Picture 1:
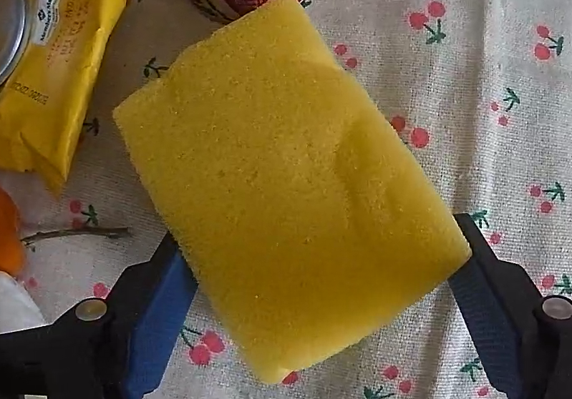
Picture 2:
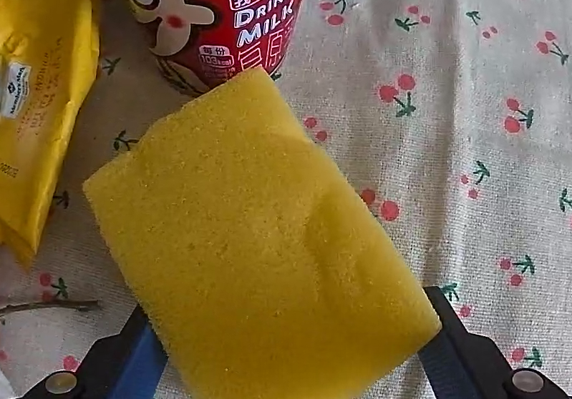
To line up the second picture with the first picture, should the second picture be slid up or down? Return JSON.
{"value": "up"}

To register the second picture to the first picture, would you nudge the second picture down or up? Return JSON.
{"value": "up"}

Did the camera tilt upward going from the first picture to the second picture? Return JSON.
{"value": "yes"}

